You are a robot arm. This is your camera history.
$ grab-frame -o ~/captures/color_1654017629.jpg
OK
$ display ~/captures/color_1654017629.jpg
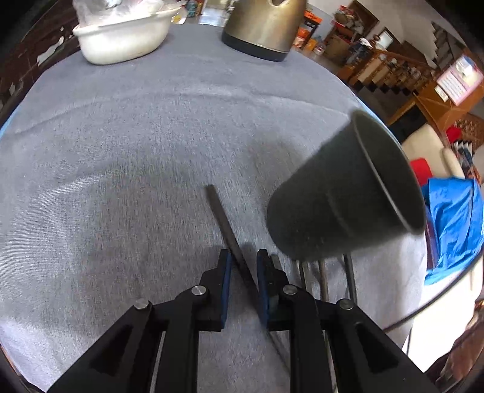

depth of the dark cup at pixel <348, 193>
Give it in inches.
Approx. 2.9 inches
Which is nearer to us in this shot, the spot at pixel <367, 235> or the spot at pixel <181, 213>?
The spot at pixel <367, 235>
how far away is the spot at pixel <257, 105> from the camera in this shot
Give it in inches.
Approx. 7.7 inches
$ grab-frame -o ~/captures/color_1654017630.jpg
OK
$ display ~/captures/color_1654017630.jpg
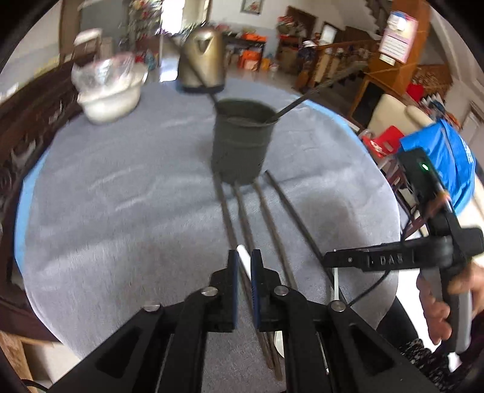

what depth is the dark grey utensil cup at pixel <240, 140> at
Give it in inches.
Approx. 8.1 inches
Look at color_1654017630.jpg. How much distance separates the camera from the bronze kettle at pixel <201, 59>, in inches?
Approx. 14.7 inches
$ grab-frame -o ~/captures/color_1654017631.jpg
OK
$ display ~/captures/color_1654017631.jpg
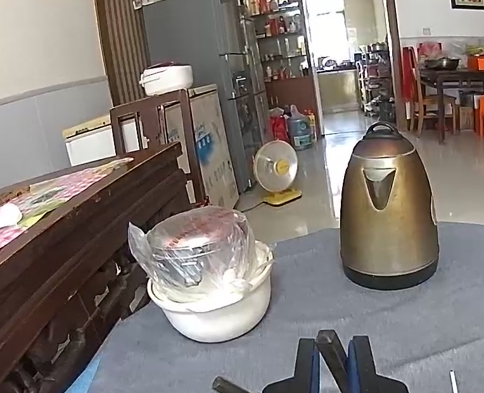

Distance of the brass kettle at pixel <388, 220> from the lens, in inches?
Approx. 19.5 inches
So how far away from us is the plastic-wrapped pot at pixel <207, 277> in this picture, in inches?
Approx. 18.2 inches
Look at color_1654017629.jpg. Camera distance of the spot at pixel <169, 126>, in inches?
Approx. 5.7 inches
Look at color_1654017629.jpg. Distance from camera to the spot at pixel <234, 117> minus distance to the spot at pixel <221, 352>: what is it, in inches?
Approx. 3.1 inches
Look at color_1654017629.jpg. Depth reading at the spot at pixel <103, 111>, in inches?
Approx. 5.1 inches
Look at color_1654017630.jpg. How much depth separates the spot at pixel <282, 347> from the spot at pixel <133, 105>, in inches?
Approx. 8.2 inches
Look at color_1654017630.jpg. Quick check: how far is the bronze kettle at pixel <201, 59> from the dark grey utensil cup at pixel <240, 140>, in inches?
Approx. 14.9 inches
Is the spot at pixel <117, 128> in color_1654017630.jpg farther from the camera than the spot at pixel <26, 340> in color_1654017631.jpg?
Nope
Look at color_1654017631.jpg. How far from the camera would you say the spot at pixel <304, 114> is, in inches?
Approx. 172.2 inches
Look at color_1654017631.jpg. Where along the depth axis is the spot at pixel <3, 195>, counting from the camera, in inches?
Approx. 35.9 inches
